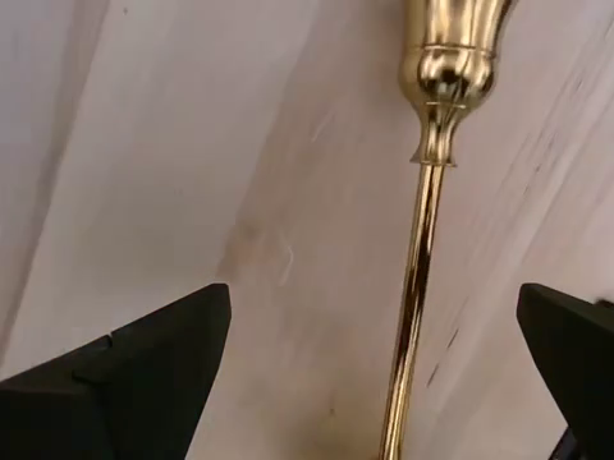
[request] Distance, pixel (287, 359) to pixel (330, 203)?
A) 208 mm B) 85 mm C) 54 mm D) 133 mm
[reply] C
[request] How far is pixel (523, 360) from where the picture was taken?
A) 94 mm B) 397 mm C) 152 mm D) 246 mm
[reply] C
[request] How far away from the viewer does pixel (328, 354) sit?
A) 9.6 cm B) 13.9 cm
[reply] B
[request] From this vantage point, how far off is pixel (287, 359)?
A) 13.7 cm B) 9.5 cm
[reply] A
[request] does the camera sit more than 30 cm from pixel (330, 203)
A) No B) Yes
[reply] A
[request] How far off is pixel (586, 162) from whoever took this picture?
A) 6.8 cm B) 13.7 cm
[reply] B
